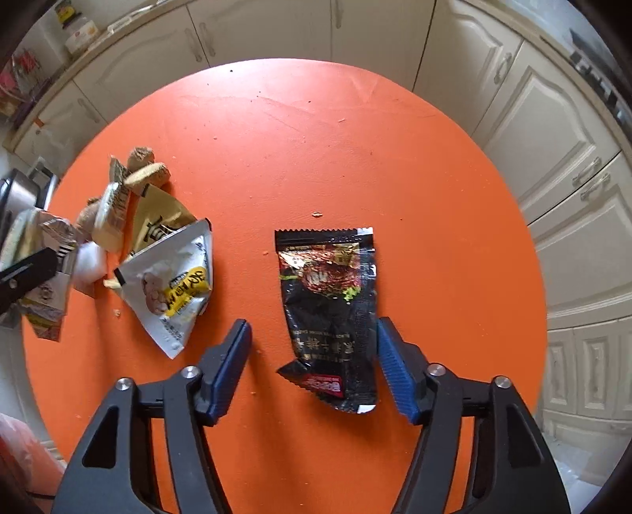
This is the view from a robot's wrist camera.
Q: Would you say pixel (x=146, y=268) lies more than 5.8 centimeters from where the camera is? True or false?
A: True
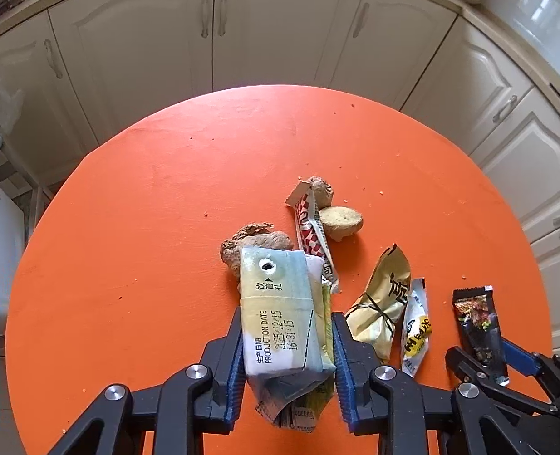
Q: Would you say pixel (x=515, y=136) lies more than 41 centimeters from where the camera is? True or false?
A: True
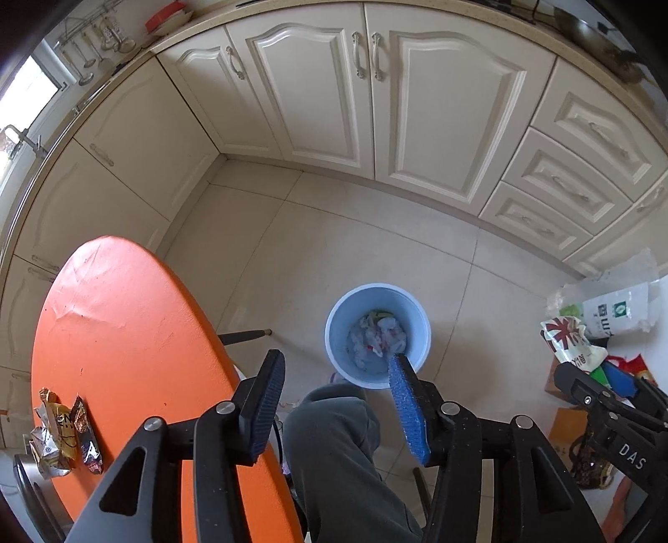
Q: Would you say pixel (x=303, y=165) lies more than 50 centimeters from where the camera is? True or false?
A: True
